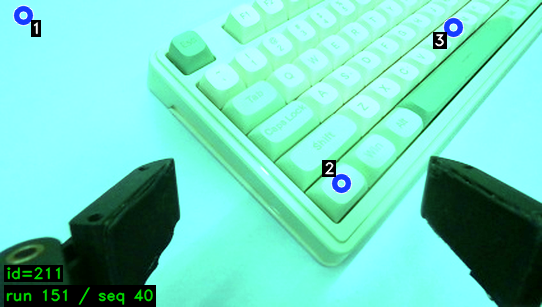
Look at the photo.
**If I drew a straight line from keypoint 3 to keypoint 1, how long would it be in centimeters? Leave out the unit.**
30.2

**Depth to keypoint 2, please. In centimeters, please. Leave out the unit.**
11.6

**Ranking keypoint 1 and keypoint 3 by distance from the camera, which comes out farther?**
keypoint 1

